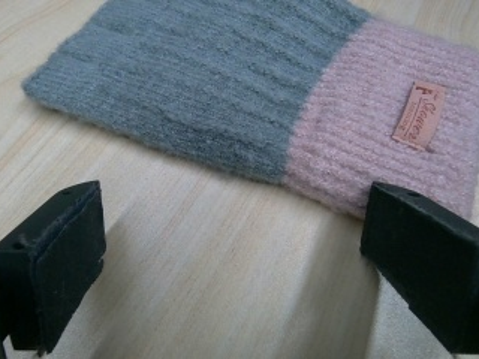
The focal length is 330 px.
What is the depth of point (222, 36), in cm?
13.4
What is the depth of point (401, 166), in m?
0.107
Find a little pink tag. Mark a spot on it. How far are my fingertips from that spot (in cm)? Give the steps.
Where the fingertips would meet: pixel (232, 201), depth ≈ 11.4 cm
Little pink tag: pixel (415, 130), depth ≈ 11.1 cm
Ahead = object depth - fingertip depth = 11.1 - 11.4 = -0.3 cm
Right of the fingertips ≈ 6.3 cm
Down from the fingertips ≈ -2.4 cm
Total distance = √(ahead² + right² + down²) = √((-0.3)² + 6.3² + (-2.4)²) = 6.7 cm
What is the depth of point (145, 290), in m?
0.098
